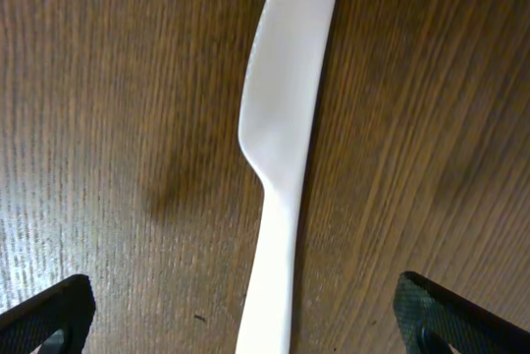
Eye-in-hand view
Prompt: Horizontal alignment with the white plastic knife requires moving which way, left or right?
Response: Right.

Prompt: In the picture from the camera on the wrist, what's the up/down difference between the white plastic knife and the gripper's direction line? Answer in m.
Response: Up 0.051 m.

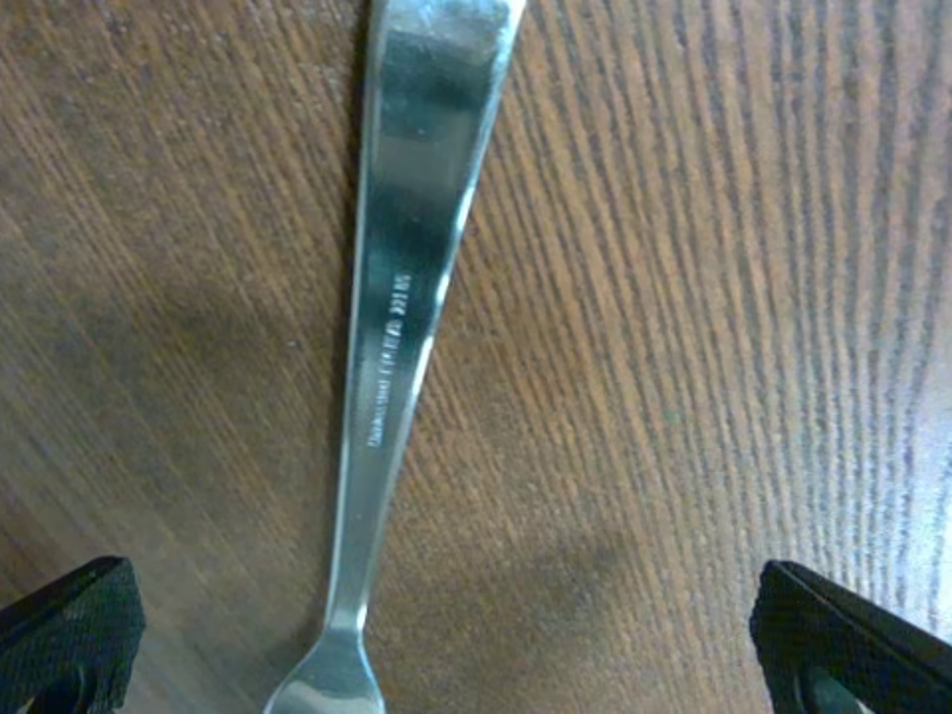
Prompt: In the picture from the camera on the wrist, what's the up/down difference between the thin metal utensil at (441,40) and the gripper's direction line? Answer in m.
Response: Up 0.074 m.

